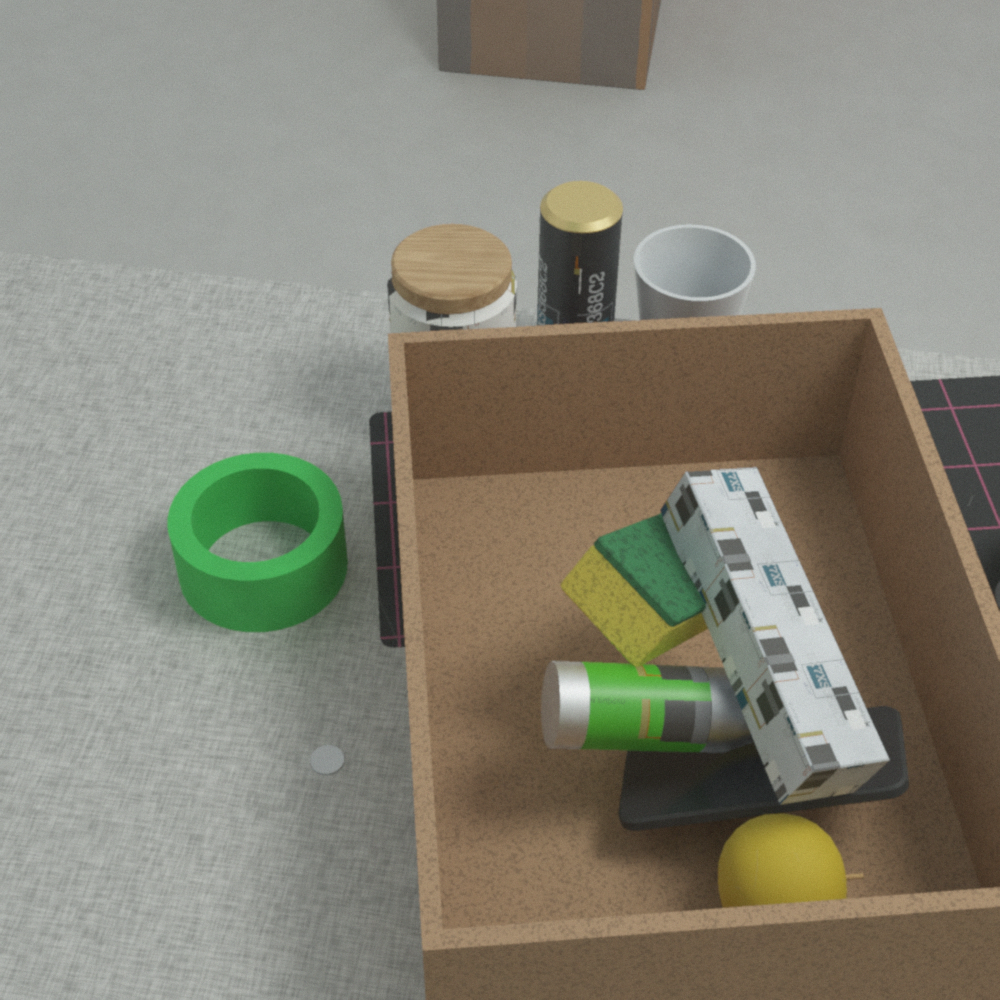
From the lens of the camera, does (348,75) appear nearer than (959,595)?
No

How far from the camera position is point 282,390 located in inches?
42.87

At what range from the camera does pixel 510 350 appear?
3.128ft

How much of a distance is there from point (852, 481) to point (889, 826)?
250 mm

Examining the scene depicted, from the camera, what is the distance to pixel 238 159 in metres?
2.468

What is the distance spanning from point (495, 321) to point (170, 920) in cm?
40.0

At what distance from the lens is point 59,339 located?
1.124 metres

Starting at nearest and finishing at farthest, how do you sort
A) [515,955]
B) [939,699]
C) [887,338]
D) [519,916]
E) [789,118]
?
[515,955], [519,916], [939,699], [887,338], [789,118]

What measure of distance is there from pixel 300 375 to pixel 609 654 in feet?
1.040

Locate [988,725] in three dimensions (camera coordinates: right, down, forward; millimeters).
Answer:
(246, 114, 802)

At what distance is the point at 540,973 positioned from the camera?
69.9 cm

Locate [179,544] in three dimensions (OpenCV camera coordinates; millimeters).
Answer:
(-187, 26, 928)

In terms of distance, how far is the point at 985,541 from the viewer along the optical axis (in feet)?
3.271

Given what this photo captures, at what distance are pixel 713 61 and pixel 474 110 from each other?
427mm

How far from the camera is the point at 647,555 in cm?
82.4

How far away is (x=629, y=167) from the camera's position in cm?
245.9

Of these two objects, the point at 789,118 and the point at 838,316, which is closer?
the point at 838,316

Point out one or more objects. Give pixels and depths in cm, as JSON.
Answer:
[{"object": "box", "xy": [772, 637], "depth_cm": 78.2}]
